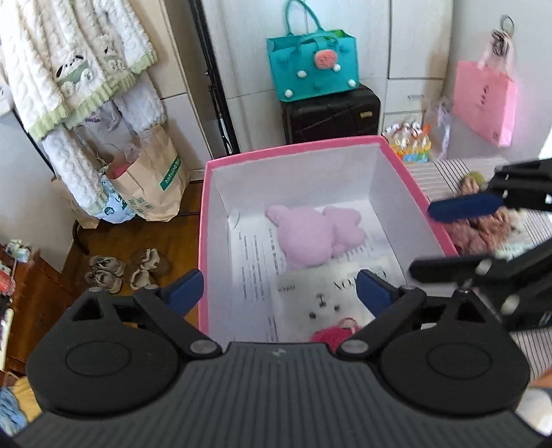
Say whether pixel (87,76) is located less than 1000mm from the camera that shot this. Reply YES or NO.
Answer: YES.
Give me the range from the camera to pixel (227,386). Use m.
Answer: 0.044m.
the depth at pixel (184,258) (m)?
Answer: 1.105m.
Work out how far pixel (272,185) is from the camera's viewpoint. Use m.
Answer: 0.308m.
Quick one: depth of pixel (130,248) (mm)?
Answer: 1152mm.
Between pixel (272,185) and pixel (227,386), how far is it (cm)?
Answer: 27.3cm.
